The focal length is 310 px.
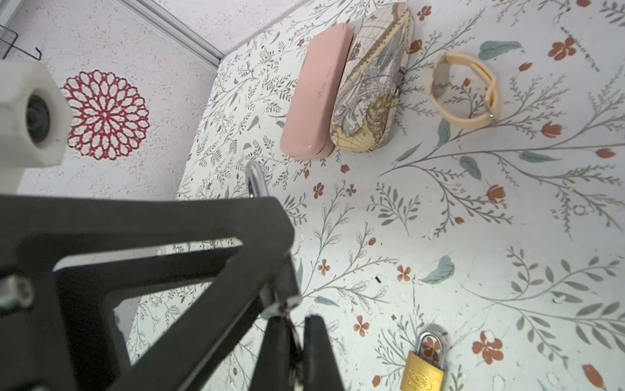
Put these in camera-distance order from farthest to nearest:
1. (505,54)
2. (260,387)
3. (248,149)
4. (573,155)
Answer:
(248,149)
(505,54)
(573,155)
(260,387)

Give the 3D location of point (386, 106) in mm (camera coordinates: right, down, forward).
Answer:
(70, -81, 295)

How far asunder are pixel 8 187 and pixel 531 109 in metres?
0.303

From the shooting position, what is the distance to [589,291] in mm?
188

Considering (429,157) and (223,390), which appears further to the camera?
(223,390)

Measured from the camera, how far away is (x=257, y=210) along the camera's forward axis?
0.094 metres

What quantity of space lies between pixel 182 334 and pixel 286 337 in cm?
2.7

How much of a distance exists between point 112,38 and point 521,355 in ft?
2.579

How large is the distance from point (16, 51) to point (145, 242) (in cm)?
66.8

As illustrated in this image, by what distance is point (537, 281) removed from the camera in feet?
0.670

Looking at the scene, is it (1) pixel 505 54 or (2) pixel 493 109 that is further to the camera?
(1) pixel 505 54

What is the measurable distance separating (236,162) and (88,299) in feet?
1.336

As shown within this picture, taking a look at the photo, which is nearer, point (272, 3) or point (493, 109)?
point (493, 109)

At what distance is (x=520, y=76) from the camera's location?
9.49 inches

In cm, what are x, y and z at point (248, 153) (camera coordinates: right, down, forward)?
(-10.2, -6.4, 48.4)

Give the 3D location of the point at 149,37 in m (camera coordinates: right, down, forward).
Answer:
(-0.373, -0.339, 0.659)

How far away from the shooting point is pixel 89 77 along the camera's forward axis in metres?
0.579

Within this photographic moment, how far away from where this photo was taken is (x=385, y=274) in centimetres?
27.3

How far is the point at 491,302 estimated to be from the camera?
218 mm

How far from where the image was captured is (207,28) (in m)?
0.682

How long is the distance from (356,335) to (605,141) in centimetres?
21.4

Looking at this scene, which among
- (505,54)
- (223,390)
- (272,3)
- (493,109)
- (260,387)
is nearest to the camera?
(260,387)

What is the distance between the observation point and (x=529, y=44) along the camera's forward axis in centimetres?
24.4
